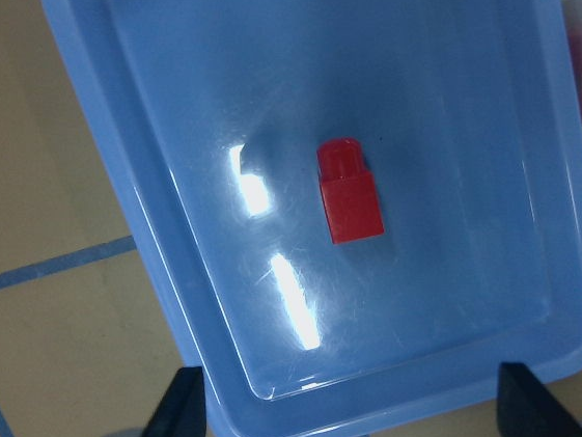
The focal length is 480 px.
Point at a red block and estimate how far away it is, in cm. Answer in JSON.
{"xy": [345, 180], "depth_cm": 27.3}
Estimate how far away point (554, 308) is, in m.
0.323
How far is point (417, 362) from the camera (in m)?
0.332
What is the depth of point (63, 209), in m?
0.300
